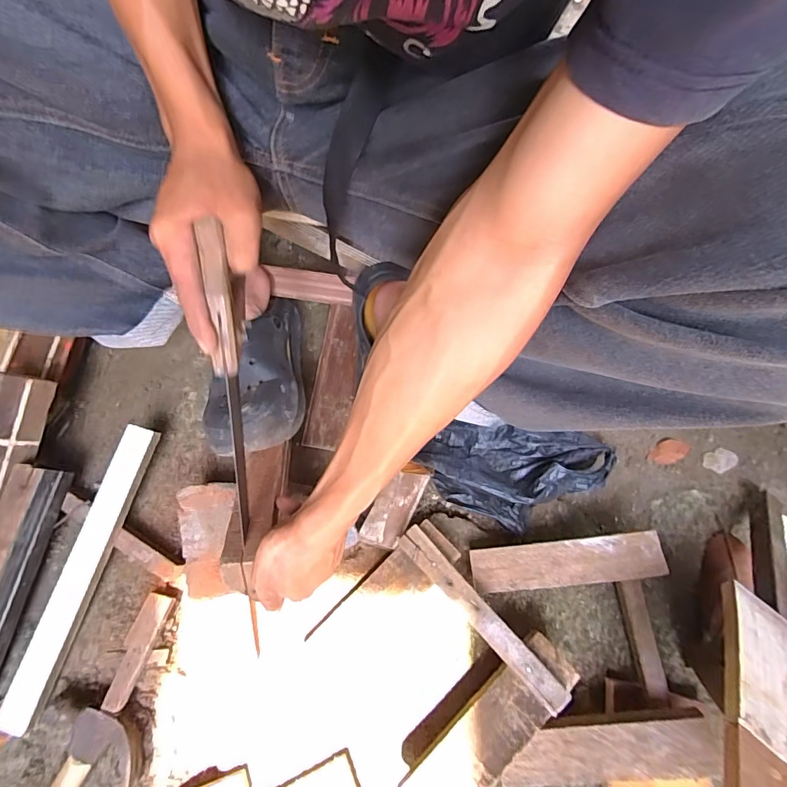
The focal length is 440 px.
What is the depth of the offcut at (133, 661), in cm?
52.5
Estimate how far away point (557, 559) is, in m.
0.522
